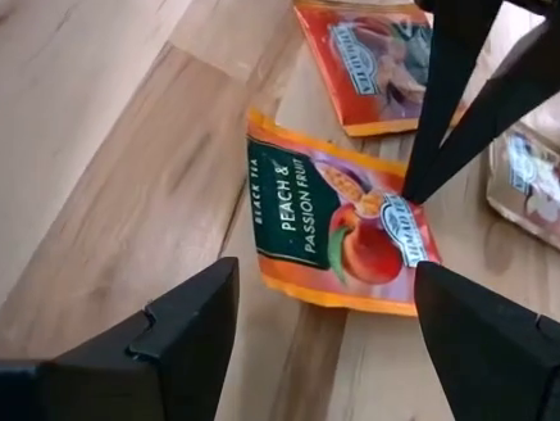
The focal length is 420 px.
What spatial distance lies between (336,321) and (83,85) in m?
0.102

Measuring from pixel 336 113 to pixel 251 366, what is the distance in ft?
0.313

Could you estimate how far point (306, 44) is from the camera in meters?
0.164

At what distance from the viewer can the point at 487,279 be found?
0.527ft

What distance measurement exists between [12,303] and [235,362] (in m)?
0.054

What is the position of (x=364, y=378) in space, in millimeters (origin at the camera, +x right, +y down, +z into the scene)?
(26, 51, 125)

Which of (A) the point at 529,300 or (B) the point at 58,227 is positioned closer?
(B) the point at 58,227

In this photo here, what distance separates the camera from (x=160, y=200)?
0.388ft

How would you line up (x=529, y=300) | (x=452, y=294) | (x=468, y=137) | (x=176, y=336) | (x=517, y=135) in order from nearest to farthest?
1. (x=176, y=336)
2. (x=452, y=294)
3. (x=468, y=137)
4. (x=529, y=300)
5. (x=517, y=135)

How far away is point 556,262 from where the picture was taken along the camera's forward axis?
18.3cm

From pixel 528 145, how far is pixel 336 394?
0.514 feet

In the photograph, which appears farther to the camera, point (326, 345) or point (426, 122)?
point (426, 122)

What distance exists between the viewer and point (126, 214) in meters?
0.113

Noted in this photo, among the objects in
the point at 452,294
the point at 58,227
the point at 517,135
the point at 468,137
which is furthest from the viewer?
the point at 517,135

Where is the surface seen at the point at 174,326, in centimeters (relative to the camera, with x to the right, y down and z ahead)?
(-1.7, 1.9, 6.8)

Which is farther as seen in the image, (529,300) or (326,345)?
(529,300)

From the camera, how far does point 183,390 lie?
6.7cm

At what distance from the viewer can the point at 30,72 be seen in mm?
116

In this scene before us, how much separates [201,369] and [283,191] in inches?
2.59

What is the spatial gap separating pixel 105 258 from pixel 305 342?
0.195 feet

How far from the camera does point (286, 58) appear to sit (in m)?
0.157

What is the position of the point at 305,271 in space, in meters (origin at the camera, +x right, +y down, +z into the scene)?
(0.008, 0.018, 0.124)

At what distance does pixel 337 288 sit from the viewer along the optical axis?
127 millimetres
